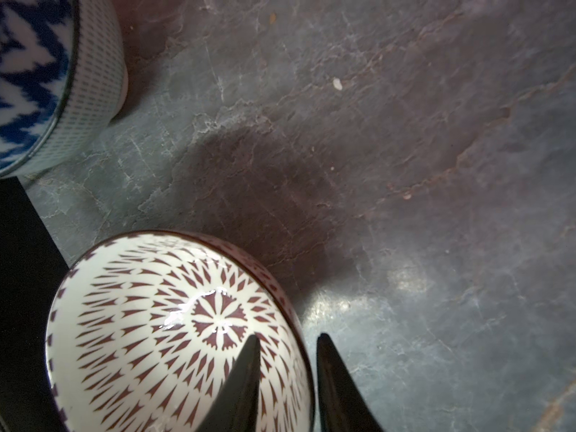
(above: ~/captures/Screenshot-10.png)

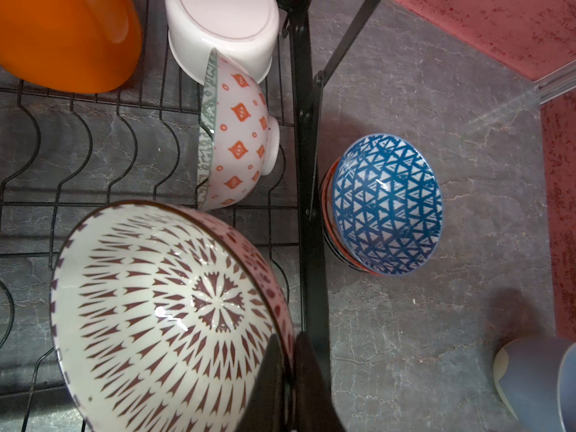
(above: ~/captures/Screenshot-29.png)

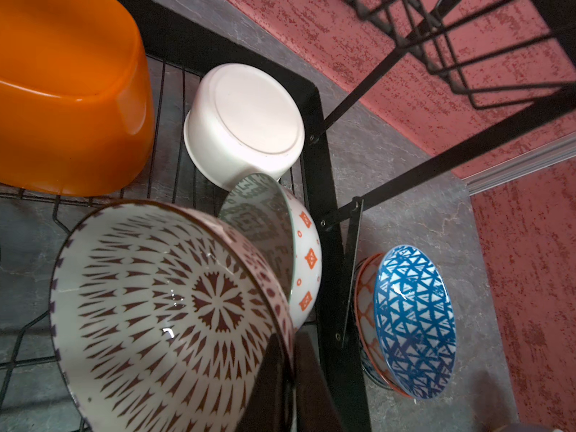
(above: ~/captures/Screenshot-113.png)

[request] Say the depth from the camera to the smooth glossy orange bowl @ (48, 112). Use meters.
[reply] 0.114
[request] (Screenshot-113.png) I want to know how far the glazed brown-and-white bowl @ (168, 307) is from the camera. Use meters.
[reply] 0.138
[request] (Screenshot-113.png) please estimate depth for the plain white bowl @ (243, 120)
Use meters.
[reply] 0.197
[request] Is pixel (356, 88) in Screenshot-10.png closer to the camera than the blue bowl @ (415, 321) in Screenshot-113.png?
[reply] yep
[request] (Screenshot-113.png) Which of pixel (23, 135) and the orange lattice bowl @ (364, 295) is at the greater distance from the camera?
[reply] orange lattice bowl @ (364, 295)
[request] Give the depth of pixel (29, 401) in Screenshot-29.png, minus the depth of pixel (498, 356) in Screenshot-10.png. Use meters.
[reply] 0.054
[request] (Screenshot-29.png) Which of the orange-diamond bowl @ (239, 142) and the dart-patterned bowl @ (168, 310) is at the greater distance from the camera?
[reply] orange-diamond bowl
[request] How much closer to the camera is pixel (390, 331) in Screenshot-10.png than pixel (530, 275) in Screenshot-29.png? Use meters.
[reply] 0.248
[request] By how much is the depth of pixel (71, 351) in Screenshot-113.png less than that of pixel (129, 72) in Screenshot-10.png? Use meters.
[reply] 0.026
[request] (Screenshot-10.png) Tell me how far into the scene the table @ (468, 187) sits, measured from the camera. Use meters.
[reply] 0.122
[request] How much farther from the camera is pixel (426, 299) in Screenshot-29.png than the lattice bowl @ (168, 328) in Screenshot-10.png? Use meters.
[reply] 0.181
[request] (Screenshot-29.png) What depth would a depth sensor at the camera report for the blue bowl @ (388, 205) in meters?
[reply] 0.261
